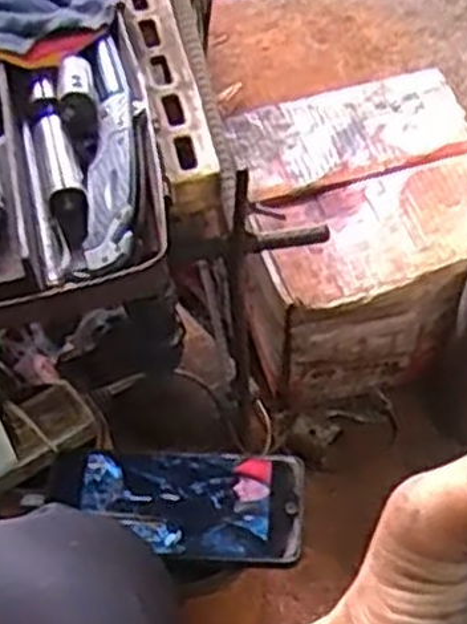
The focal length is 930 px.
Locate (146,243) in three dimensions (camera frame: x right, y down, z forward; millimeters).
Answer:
(-46, -35, 496)

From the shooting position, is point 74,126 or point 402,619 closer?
point 402,619

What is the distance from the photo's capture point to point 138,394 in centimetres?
70.7

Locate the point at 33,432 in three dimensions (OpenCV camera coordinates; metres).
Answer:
(-0.139, 0.084, 0.639)

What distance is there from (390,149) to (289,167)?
0.09 metres

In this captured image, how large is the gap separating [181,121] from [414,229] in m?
0.25

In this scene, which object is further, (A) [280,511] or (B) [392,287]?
(B) [392,287]

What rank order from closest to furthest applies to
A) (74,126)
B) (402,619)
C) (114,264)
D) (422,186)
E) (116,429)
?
(402,619) → (114,264) → (74,126) → (116,429) → (422,186)

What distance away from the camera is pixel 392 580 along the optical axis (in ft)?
0.74

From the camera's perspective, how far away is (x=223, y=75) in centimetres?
112.8

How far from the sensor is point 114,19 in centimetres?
59.6

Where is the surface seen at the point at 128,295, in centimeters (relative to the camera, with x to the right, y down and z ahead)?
(-5.6, -0.8, 49.4)

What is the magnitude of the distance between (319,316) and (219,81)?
0.47 metres

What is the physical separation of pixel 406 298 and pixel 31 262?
369 mm

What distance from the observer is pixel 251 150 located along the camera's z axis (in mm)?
824

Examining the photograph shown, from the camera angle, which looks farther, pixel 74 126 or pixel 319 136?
pixel 319 136

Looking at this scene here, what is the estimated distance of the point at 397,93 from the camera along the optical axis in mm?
854

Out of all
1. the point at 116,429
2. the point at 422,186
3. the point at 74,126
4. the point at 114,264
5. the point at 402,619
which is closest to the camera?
the point at 402,619

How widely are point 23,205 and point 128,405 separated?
24.5cm

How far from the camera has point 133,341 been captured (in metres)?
0.80

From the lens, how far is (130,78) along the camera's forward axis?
566mm

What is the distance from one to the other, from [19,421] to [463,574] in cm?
46.3

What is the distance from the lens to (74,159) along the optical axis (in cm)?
55.4
